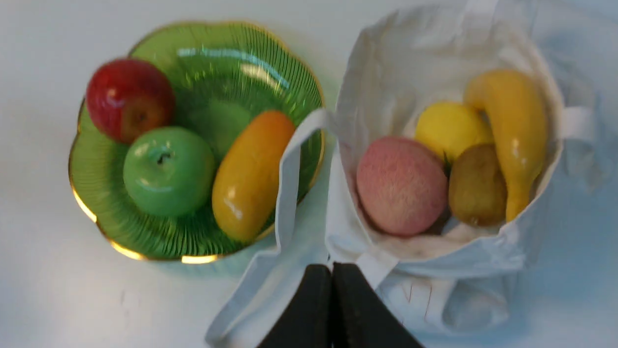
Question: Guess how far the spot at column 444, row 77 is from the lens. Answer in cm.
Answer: 42.5 centimeters.

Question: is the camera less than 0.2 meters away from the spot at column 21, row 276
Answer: No

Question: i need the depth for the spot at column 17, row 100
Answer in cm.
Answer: Approximately 45.3 centimeters.

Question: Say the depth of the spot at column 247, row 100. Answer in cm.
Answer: About 44.4 centimeters.

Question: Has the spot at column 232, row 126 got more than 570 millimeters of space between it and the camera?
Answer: No

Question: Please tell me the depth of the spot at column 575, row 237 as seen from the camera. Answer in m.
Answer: I'd say 0.433 meters.

